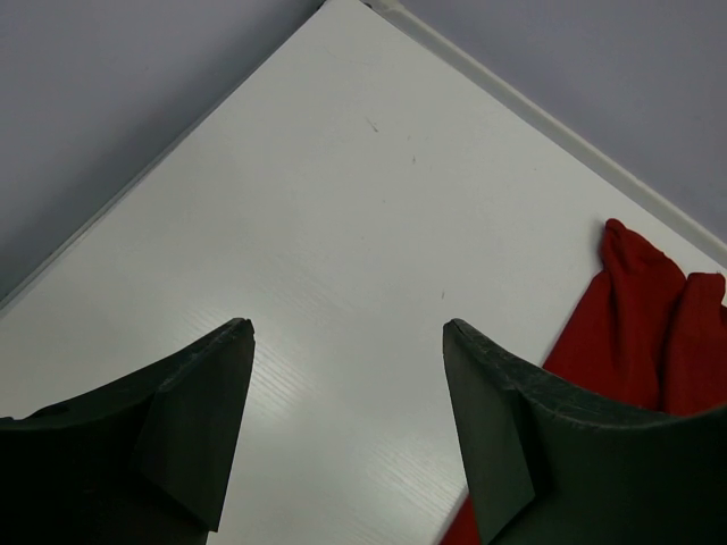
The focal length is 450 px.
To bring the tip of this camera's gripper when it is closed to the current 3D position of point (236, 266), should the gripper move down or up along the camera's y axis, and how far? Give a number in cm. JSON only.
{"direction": "up", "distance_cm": 2.7}

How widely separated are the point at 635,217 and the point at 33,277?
59.8cm

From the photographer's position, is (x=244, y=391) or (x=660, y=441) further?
(x=244, y=391)

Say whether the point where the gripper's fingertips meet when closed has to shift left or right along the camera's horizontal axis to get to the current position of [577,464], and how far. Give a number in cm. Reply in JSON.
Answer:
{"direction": "right", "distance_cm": 3.3}

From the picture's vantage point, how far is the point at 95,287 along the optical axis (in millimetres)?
351

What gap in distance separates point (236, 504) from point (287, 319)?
0.480 feet

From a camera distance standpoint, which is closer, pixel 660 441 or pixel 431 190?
pixel 660 441

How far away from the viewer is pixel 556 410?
0.235 feet

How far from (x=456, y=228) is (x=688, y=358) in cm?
27.2

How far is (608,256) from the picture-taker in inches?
18.49

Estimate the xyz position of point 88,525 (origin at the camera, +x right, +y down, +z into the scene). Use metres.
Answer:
(-0.041, 0.037, 0.065)

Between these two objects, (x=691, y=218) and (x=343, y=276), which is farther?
(x=691, y=218)

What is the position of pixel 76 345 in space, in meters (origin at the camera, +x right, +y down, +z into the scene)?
(-0.221, 0.051, 0.335)

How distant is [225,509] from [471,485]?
279 millimetres

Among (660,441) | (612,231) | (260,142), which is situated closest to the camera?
(660,441)

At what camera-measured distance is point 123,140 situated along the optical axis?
386mm

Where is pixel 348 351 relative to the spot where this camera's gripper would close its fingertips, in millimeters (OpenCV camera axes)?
(-10, 46, 235)

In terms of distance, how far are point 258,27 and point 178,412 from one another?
471mm

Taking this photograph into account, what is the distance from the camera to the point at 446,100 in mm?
490

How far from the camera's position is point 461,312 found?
0.420 metres

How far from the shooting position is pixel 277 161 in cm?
42.0

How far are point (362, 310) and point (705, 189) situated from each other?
41.9cm

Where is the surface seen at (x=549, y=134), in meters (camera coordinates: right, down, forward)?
(0.214, -0.170, 0.519)

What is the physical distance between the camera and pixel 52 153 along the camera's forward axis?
0.330 meters

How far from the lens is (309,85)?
45.3 centimetres

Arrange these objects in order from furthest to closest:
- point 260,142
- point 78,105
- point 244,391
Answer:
1. point 260,142
2. point 78,105
3. point 244,391

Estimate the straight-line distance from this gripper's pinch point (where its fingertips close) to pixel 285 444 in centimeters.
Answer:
23.9
